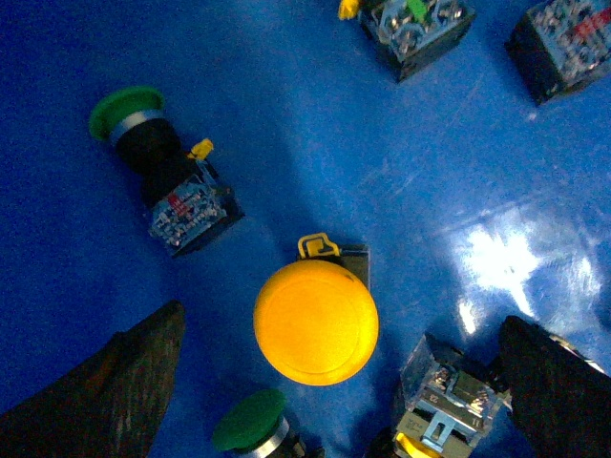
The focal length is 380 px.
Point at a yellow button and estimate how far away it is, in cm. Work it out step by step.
Location: (316, 322)
Opposite edges: (266, 282), (366, 363)
Span in pixels = √((366 - 266)² + (363 - 282)²) = 129 px
True span ≈ 3.7 cm
Depth = focal length × true span / span in pixels = 380 × 3.7 / 129 = 10.9 cm
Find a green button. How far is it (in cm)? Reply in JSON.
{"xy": [250, 418], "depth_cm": 17.2}
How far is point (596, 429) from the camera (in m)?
0.07
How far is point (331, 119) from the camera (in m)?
0.18
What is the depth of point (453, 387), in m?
0.14
